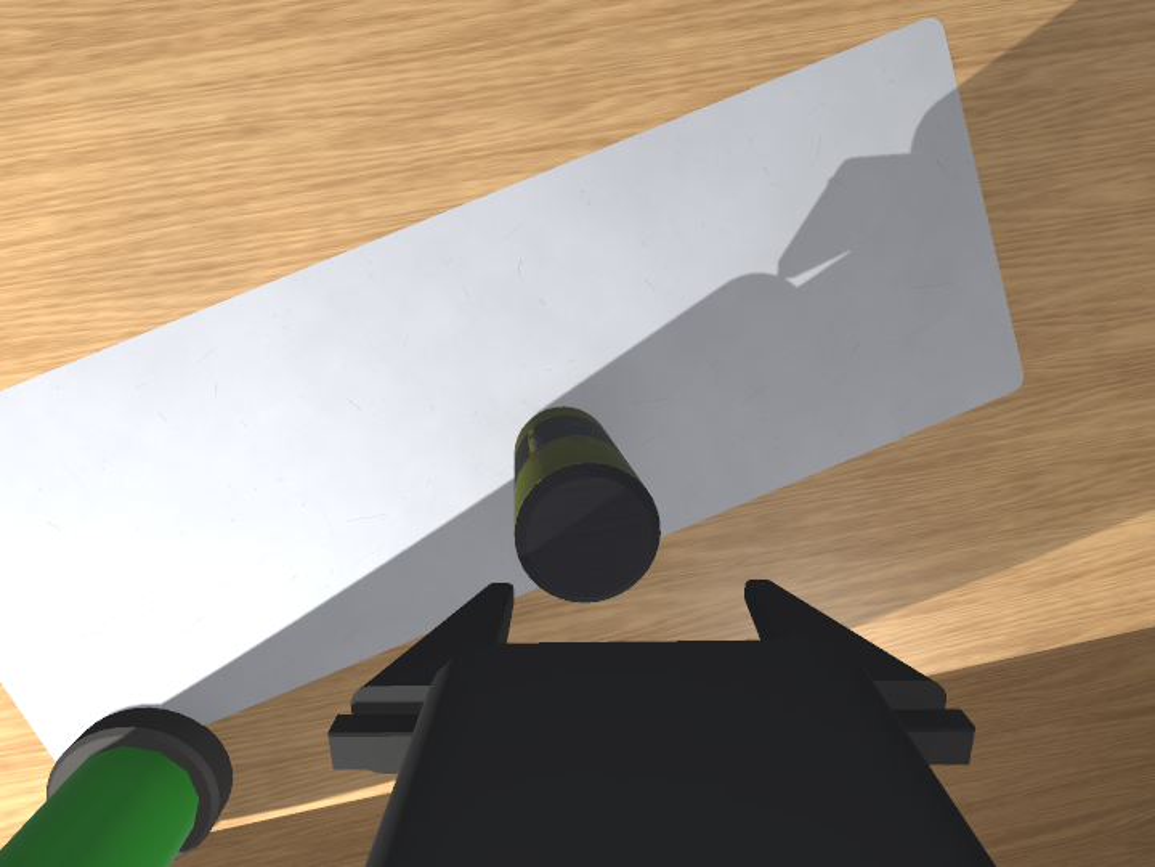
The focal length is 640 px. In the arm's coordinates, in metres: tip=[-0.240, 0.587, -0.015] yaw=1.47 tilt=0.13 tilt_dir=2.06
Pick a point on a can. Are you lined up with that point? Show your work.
Can: pixel (579, 509)
Where the gripper would land: (604, 531)
Offset right in the picture ≈ -0.009 m
Offset up in the picture ≈ 0.009 m
Picture right, in the arm's axes = (cos(yaw), sin(yaw)) = (cos(1.47), sin(1.47)) = (0.101, 0.995)
Picture up, in the arm's axes = (-sin(yaw), cos(yaw)) = (-0.995, 0.101)
Move = offset right × picture right + offset up × picture up = -0.009 × (0.101, 0.995) + 0.009 × (-0.995, 0.101) = (-0.010, -0.008) m
Goal = tip + move = (-0.240, 0.587) + (-0.010, -0.008) = (-0.250, 0.579) m
Distance to move = √((-0.010)² + (-0.008)²) = 0.013 m
Lined up (within 0.02 m)? 0.013 < 0.02, so yes
